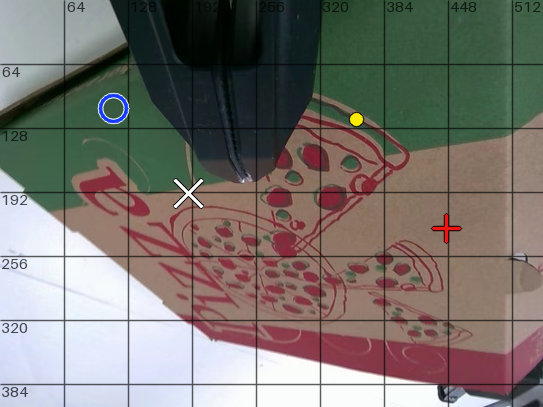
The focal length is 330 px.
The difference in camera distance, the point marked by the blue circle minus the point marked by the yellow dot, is 0.9 inches.
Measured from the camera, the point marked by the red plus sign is 4.3 inches away.
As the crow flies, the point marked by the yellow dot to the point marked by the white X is 3.0 inches.
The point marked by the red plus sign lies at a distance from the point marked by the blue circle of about 4.7 inches.
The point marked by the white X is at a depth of 5.4 inches.
